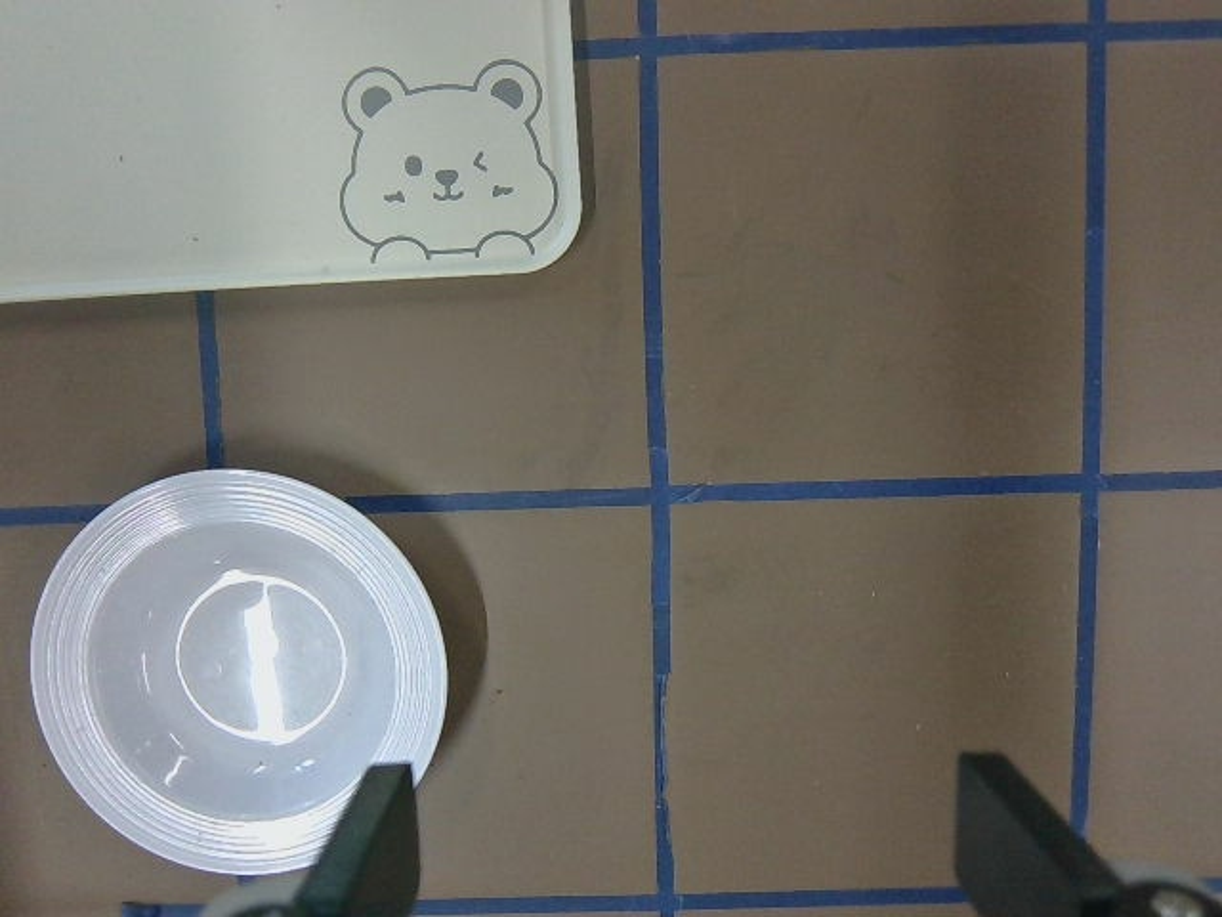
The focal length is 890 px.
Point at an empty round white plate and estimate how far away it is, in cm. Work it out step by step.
Location: (65, 669)
Opposite edges: (75, 791), (390, 543)
Size in the image = sqrt((390 - 75)**2 + (791 - 543)**2) = 401 px
Actual size ~ 22.3 cm
Distance = focal length * actual size / size in the image = 890 * 22.3 / 401 = 49.5 cm
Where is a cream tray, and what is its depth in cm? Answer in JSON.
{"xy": [191, 155], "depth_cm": 47.4}
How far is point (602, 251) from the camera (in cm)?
48.0
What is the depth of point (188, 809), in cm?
48.8
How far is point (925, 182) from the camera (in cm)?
47.4
